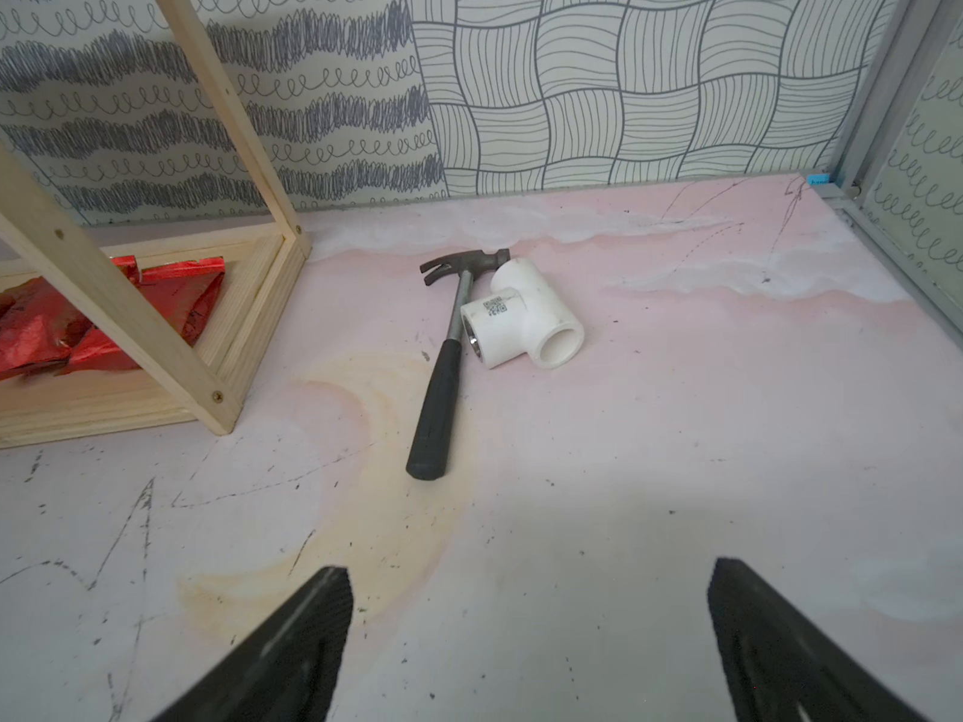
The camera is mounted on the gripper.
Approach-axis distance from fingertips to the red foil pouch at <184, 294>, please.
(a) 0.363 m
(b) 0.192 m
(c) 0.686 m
b
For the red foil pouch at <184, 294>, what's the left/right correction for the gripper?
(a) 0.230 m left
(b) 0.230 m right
a
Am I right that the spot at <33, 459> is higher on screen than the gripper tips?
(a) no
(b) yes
b
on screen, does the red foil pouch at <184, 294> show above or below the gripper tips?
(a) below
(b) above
b
